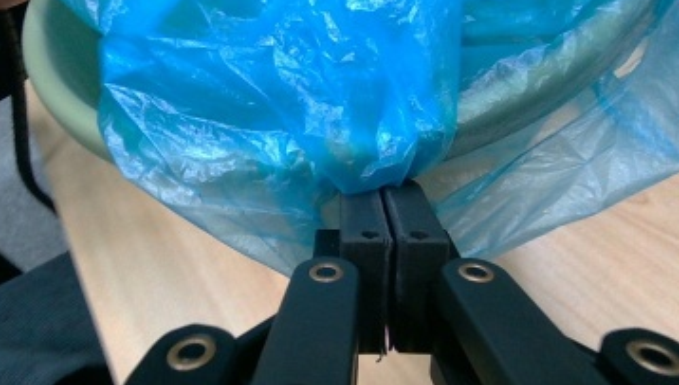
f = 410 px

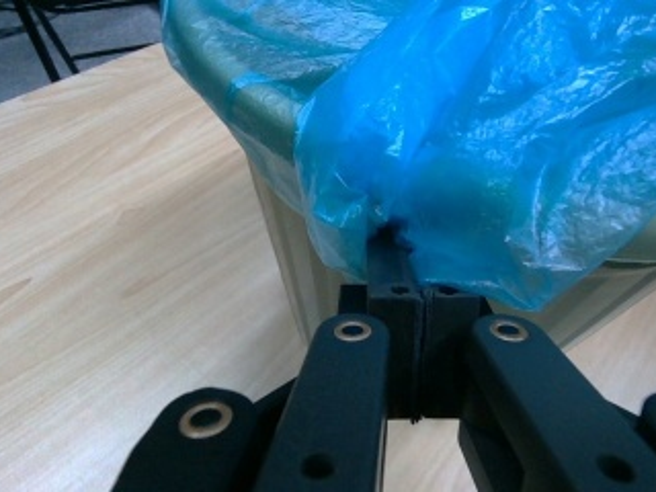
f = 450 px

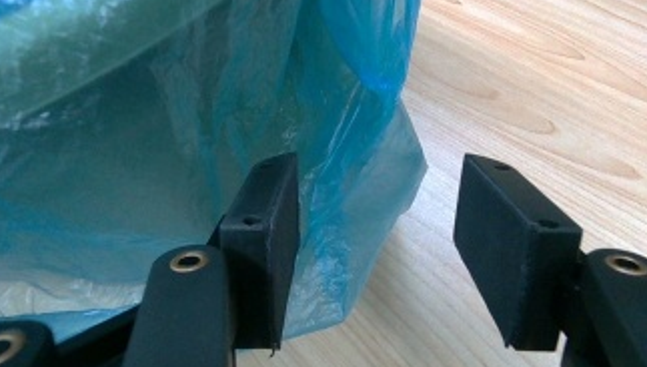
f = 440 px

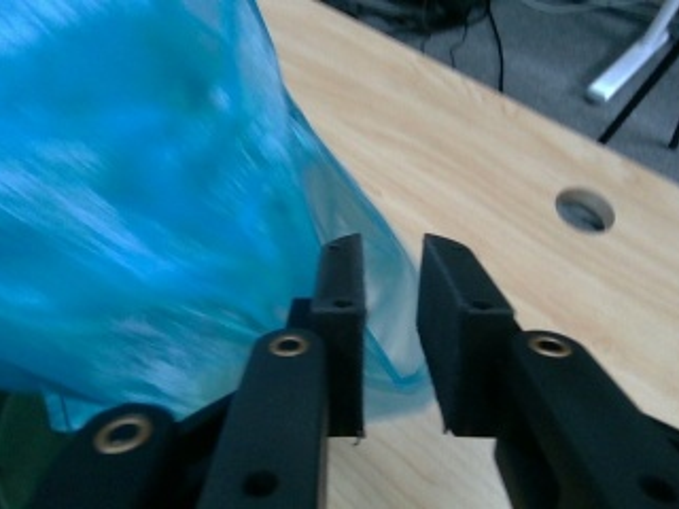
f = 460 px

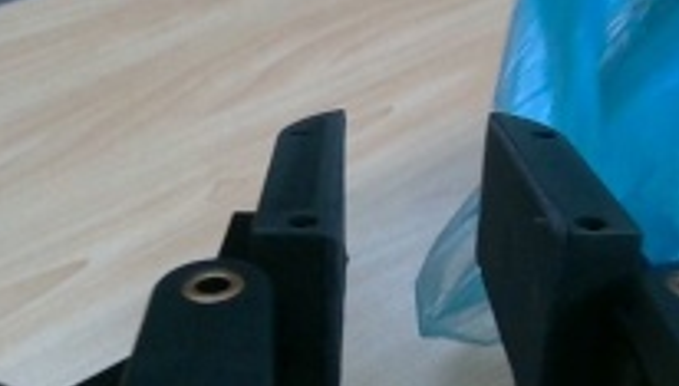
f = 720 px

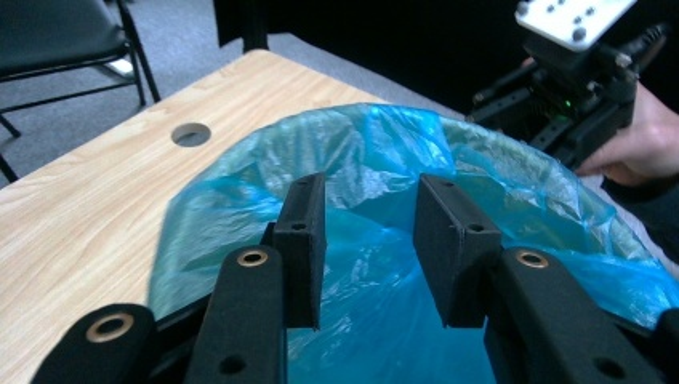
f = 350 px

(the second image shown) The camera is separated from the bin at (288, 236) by 17.9cm.
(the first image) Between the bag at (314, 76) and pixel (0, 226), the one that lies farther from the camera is pixel (0, 226).
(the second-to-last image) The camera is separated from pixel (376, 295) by 32.6cm.
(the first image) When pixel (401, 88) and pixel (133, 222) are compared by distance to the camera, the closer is pixel (401, 88).
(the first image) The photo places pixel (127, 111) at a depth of 10.9cm.
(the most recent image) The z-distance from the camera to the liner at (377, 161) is 18.5cm.
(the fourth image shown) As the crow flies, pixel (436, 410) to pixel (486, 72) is 143.5cm.
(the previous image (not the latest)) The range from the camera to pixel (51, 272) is 32.5cm.
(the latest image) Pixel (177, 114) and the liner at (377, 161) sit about 40.1cm from each other.
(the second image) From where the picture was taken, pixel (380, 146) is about 9.4cm away.
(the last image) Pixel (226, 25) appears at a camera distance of 148.0cm.
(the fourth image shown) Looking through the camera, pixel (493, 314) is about 7.3cm away.
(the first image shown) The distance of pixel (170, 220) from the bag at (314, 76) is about 27.1cm.
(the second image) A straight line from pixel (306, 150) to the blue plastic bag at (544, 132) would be 5.1cm long.
